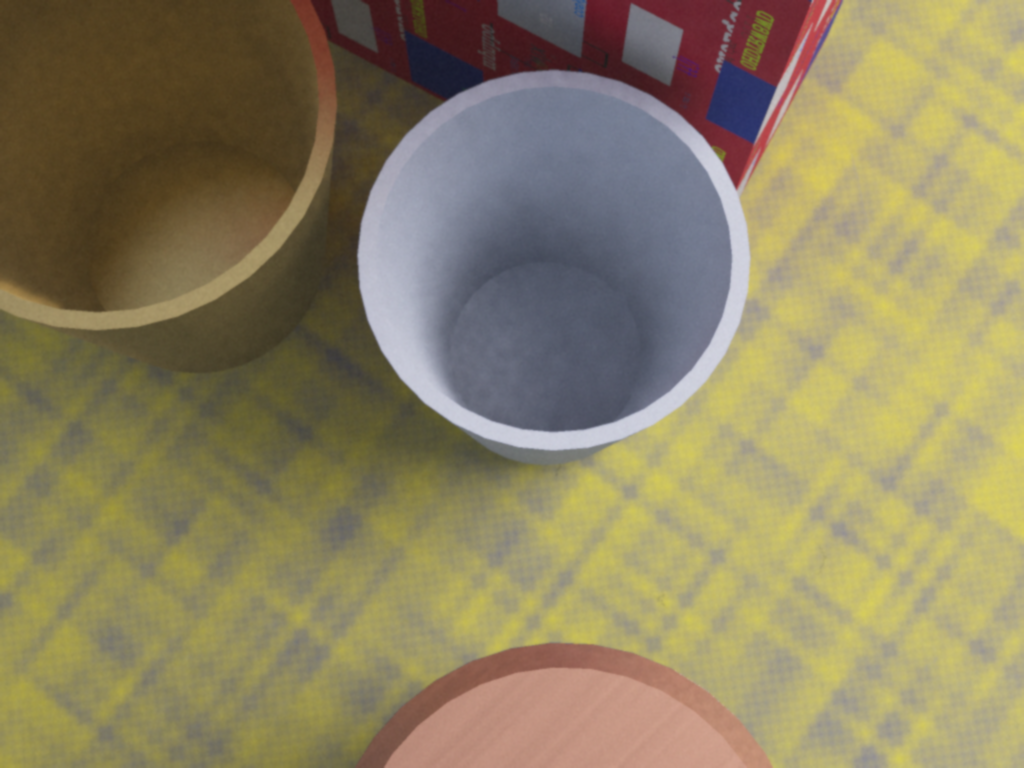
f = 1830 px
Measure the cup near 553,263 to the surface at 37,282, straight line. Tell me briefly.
Estimated: 112mm.
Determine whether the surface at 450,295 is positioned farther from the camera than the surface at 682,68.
Yes.
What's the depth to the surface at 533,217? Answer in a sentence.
The surface at 533,217 sits about 380mm away.
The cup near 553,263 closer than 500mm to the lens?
Yes.
